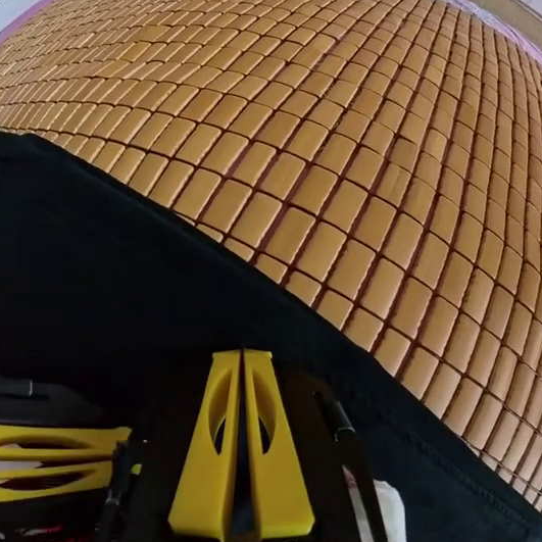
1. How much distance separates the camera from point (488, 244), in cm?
22 centimetres
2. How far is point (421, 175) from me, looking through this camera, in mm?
236 millimetres
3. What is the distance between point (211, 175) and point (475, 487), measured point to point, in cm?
32 centimetres
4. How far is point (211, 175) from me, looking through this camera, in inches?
9 inches
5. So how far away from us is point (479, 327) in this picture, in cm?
19 centimetres
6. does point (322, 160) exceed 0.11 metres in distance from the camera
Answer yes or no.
yes
